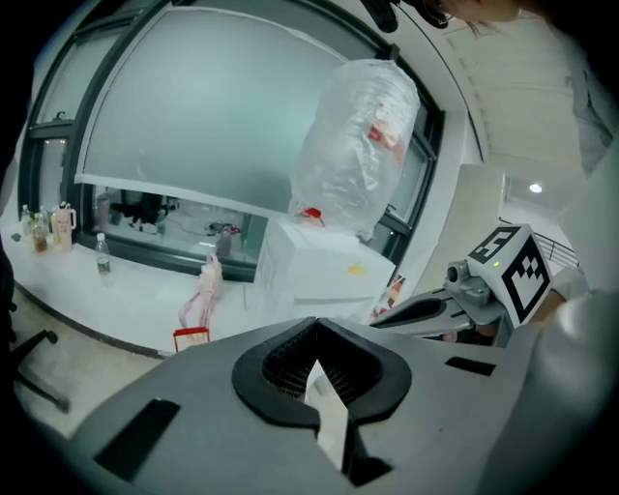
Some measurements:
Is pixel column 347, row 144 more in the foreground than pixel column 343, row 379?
no
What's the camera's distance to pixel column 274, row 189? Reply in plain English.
76.2 centimetres.
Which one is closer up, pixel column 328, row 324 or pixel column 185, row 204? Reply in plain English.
pixel column 328, row 324
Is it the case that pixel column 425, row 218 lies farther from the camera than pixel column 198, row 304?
yes
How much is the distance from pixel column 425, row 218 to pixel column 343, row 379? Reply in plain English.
Close to 154.3 centimetres.
